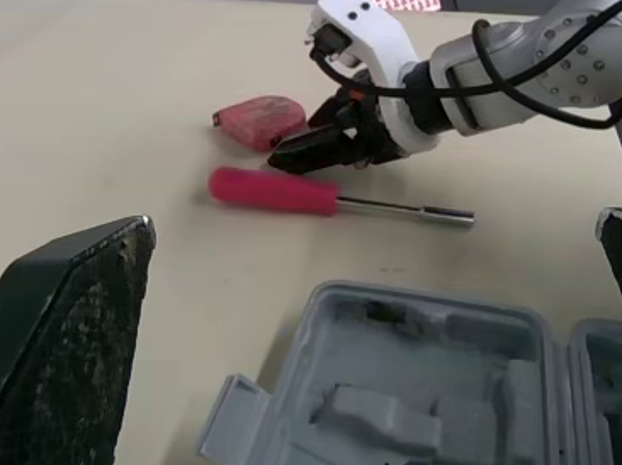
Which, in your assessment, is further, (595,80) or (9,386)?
(595,80)

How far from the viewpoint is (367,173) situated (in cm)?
45.9

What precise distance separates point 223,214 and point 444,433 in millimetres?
208

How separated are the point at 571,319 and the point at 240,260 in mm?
182

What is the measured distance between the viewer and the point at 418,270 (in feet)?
1.237

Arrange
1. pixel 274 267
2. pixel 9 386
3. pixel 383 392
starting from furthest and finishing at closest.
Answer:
1. pixel 274 267
2. pixel 383 392
3. pixel 9 386

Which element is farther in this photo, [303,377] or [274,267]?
[274,267]

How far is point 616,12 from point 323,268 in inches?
7.92

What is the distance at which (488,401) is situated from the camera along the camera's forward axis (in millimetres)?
293

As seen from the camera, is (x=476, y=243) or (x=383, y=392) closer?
(x=383, y=392)

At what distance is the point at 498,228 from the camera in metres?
0.403

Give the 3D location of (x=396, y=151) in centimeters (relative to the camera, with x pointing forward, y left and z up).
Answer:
(42.3, -5.5, 5.2)

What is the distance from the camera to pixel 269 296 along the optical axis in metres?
0.367

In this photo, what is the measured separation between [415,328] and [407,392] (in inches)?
1.52

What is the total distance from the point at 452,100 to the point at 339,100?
0.083 meters

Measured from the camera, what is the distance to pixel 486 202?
424mm

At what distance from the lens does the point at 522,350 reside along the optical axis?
312 millimetres

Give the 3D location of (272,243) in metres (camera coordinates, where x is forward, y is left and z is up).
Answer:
(0.406, 0.023, -0.006)

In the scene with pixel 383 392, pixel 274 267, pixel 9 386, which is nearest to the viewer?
pixel 9 386

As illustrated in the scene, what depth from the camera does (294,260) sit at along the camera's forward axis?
15.39 inches

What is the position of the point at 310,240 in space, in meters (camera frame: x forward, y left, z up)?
(0.405, 0.000, -0.004)

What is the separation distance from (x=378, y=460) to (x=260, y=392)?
0.186 feet

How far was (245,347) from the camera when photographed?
1.105 ft
